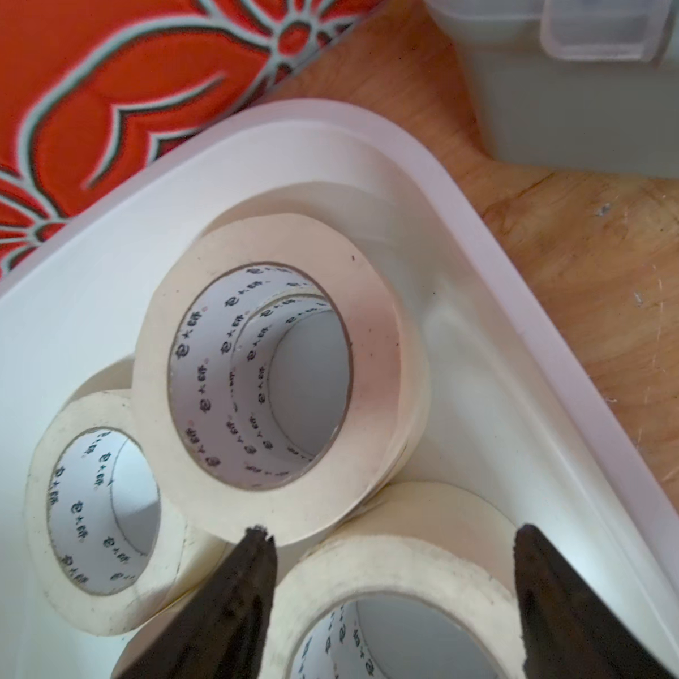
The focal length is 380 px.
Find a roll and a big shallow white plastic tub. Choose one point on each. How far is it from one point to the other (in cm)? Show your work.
Roll: at (117, 553), depth: about 23.2 cm
Big shallow white plastic tub: at (525, 439), depth: about 18.4 cm
Gap in the image plane: about 24.5 cm
Depth gap = 23.2 - 18.4 = 4.8 cm
Total distance = sqrt(gap in the image plane^2 + depth gap^2) = sqrt(24.5^2 + 4.8^2) = 25.0 cm
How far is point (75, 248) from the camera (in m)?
0.167
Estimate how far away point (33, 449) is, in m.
0.240
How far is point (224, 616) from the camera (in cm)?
7.1
